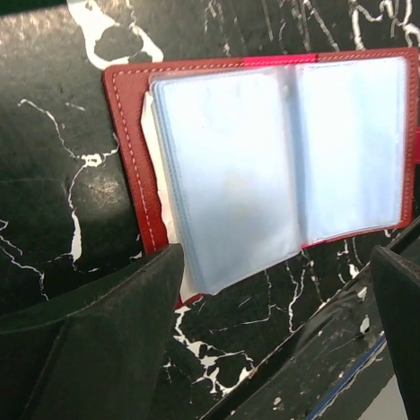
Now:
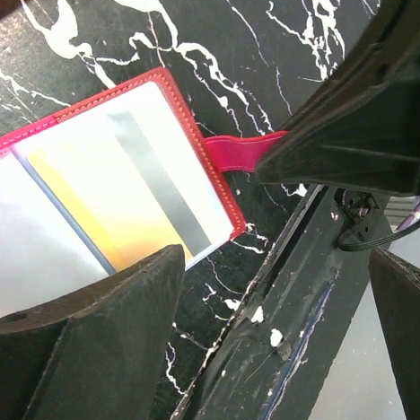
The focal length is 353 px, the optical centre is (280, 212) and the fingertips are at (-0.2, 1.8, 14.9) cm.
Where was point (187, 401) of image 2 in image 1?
[288, 342]
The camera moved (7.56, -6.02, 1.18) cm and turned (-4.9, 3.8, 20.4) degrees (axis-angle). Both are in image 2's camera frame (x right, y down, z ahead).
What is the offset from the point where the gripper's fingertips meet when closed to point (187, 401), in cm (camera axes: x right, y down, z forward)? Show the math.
In image 1: (288, 342)
Lens distortion: small
Without the rotation = (288, 342) rotated by (4.9, -3.8, -20.4) degrees = (303, 302)
Parallax in x = 303 - 187 = 116 px
Pixels from centre = 303 - 280 = 23 px
Depth = (focal length × move right - pixels from centre × move ahead) / parallax = (353 × 7.56 - 23 × 1.18) / 116 = (2668.68 - 27.14) / 116 = 2641.54 / 116 = 22.8 cm
Right of the camera ≈ -6.1 cm
Down from the camera ≈ 12.4 cm
From the fingertips = (right, down, depth) - fingertips = (-6.1, 12.4, 22.8) - (-0.2, 1.8, 14.9) = (-5.9, 10.6, 7.9) cm
Between the fingers? no
